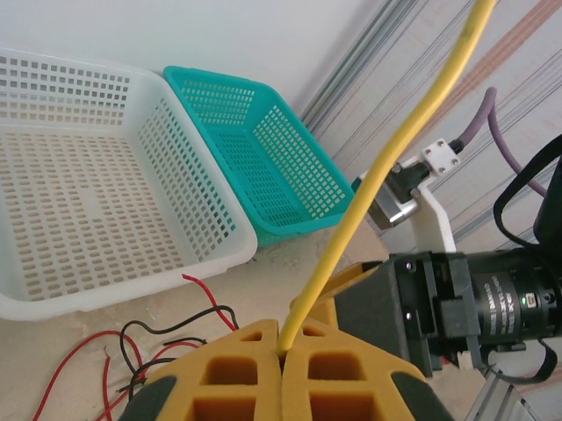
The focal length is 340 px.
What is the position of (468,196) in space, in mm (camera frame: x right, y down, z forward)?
(399, -26, 710)

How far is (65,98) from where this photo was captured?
47.2 centimetres

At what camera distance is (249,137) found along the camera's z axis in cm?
74.5

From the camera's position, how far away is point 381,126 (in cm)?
82.5

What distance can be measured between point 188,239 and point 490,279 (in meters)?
0.362

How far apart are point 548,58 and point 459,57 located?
2.446 ft

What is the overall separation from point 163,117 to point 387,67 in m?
0.551

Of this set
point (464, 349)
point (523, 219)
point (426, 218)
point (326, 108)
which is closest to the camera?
point (464, 349)

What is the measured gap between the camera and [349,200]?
62.0 centimetres

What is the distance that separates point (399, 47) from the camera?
2.539 feet

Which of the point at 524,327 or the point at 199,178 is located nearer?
the point at 524,327

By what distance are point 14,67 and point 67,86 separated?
0.060 meters

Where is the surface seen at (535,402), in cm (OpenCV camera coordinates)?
(50.5, 38.0, 66.5)

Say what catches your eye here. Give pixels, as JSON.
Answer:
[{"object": "yellow cable", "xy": [387, 167]}]

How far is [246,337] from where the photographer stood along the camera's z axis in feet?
0.263

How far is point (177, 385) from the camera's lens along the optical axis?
0.061m

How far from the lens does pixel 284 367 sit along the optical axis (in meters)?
0.066
